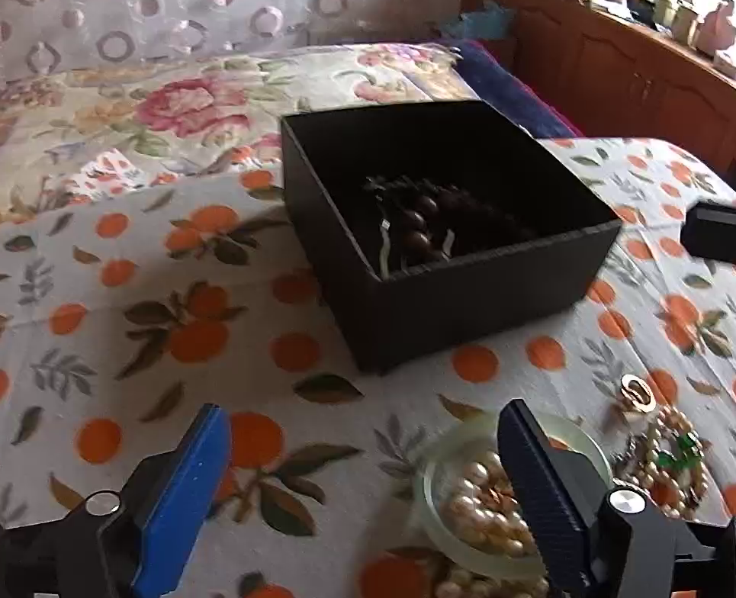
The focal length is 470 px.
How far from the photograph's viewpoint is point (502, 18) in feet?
5.248

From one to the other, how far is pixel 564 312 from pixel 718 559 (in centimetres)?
18.1

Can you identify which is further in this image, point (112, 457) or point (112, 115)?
point (112, 115)

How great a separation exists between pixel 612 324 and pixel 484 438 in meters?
0.110

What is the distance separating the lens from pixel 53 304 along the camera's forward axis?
20.2 centimetres

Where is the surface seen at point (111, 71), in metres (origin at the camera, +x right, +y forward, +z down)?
(-0.714, 1.053, -0.630)

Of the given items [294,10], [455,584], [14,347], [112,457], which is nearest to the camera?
[455,584]

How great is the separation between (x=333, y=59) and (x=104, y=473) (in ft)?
4.022

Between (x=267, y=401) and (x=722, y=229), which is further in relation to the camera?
(x=267, y=401)

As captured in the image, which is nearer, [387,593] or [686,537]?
[686,537]

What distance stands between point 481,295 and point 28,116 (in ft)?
3.793

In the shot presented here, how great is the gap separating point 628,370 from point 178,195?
0.270 meters

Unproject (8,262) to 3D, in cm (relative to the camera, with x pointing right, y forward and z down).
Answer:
(-21.3, 21.7, -2.0)

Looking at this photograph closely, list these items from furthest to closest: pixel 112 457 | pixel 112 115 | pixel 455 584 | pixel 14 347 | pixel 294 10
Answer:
1. pixel 294 10
2. pixel 112 115
3. pixel 14 347
4. pixel 112 457
5. pixel 455 584

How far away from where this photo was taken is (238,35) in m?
1.721

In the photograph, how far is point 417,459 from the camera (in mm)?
170

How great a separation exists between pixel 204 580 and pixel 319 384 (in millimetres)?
91

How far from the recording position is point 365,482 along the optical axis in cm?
16.2

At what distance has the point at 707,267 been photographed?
0.266 metres

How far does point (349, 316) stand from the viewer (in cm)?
18.6

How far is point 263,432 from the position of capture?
172 mm

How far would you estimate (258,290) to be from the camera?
22.1 centimetres

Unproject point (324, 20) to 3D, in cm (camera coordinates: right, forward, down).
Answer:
(-19.0, 179.8, -122.4)
